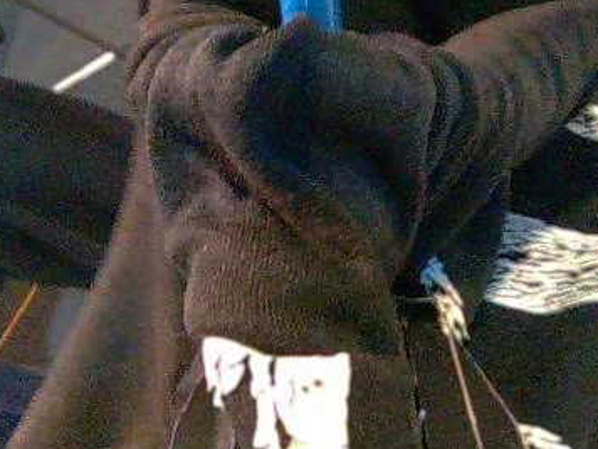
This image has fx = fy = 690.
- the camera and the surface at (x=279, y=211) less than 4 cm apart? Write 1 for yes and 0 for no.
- 0
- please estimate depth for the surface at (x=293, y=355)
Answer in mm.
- 68 mm
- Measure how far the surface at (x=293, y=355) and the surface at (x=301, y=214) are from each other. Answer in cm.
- 1.4 cm
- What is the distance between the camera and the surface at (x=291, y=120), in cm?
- 7.2 cm
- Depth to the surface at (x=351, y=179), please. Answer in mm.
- 76 mm
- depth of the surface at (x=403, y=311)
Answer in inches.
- 3.4 in
